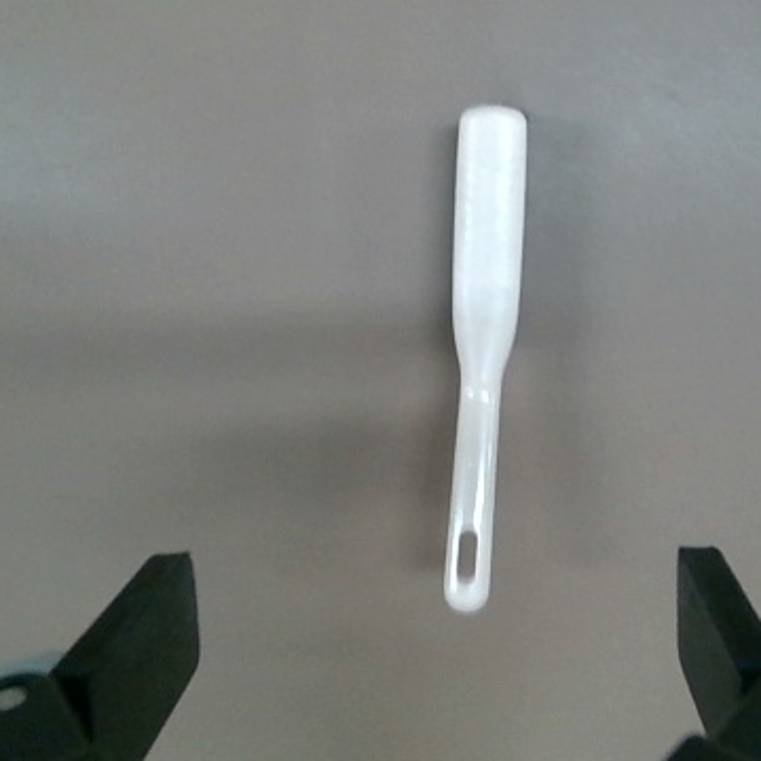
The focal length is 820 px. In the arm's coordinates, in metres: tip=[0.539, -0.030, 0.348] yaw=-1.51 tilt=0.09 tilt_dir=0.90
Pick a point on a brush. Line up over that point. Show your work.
Brush: at (483, 358)
Going straight down, the gripper lands at: (503, 339)
Offset right in the picture ≈ -0.012 m
Offset up in the picture ≈ -0.011 m
Picture right, in the arm's axes = (cos(yaw), sin(yaw)) = (cos(-1.51), sin(-1.51)) = (0.061, -0.998)
Picture up, in the arm's axes = (-sin(yaw), cos(yaw)) = (0.998, 0.061)
Move = offset right × picture right + offset up × picture up = -0.012 × (0.061, -0.998) + (-0.011) × (0.998, 0.061) = (-0.012, 0.011) m
Target = tip + move = (0.539, -0.030) + (-0.012, 0.011) = (0.527, -0.019) m
Distance to move = √((-0.012)² + 0.011²) = 0.016 m
Lined up to begin with (within 0.02 m)? 0.016 < 0.02, so yes
